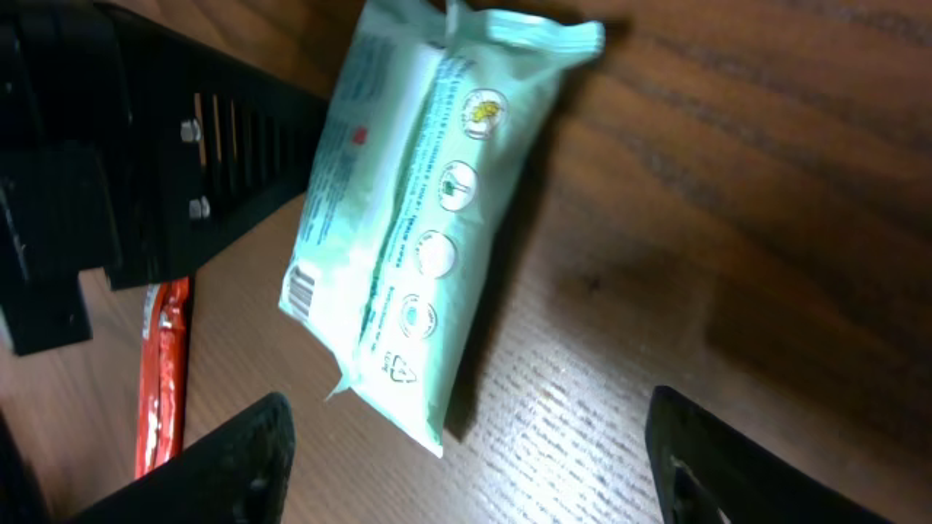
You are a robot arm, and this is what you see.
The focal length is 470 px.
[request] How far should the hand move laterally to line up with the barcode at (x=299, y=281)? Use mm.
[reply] For the barcode at (x=299, y=281): 52 mm to the left.
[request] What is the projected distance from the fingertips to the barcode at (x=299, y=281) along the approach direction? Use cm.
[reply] It's 6.2 cm.
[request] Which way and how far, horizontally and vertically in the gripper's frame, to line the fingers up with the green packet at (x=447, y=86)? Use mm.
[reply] To center the green packet at (x=447, y=86) on the tool axis, the gripper moves 4 mm to the left and 61 mm up.
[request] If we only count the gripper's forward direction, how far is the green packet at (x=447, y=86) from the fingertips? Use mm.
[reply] I'd say 58 mm.
